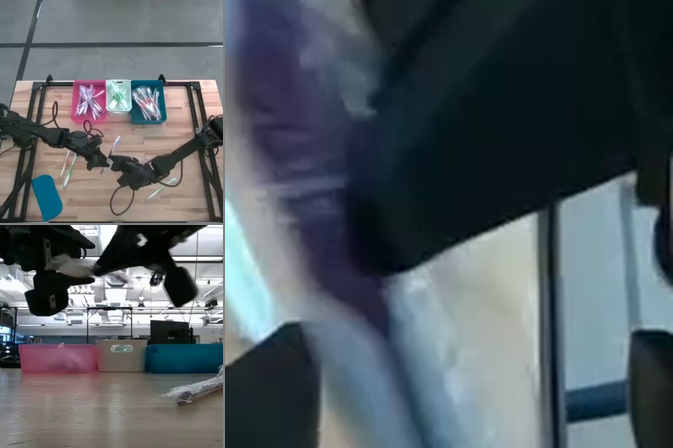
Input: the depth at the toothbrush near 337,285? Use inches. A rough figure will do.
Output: 3
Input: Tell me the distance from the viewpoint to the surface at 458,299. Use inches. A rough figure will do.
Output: 15
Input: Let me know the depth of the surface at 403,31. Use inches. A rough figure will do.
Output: 4
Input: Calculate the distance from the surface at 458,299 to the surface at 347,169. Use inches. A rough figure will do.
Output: 12
